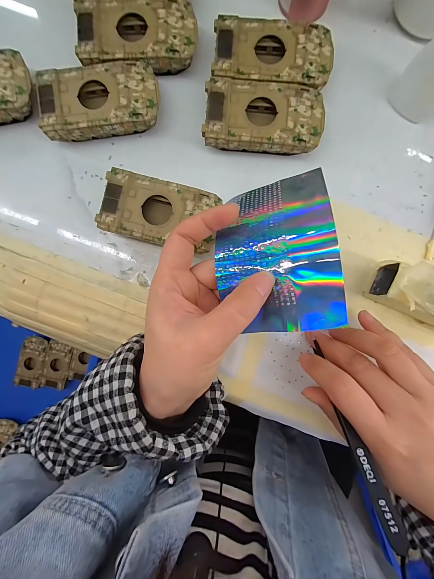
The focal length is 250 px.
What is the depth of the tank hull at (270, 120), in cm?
21.4
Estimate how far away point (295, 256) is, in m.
0.157
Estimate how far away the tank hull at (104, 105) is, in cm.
21.5
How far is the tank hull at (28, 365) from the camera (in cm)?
49.5
